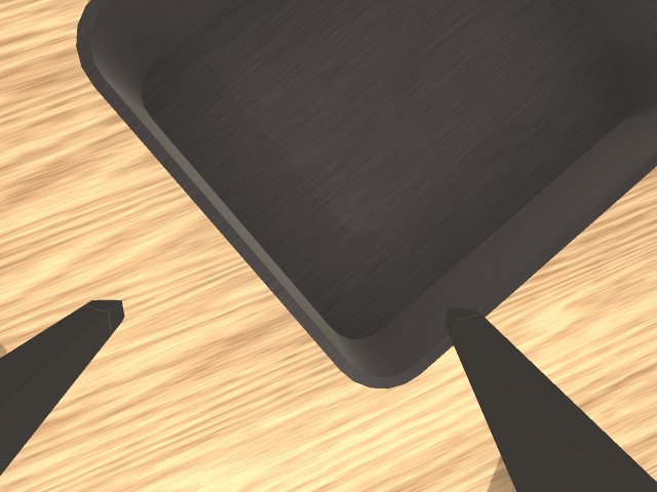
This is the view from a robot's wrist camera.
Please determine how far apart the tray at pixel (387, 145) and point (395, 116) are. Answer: 0.012 m
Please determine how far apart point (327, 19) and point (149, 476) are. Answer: 0.193 m
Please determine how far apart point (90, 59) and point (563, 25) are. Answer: 0.179 m
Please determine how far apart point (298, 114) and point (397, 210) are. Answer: 0.055 m
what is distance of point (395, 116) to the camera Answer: 0.165 m
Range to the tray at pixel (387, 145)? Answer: 0.166 m
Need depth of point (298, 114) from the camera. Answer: 0.161 m
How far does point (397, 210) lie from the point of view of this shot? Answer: 0.168 m
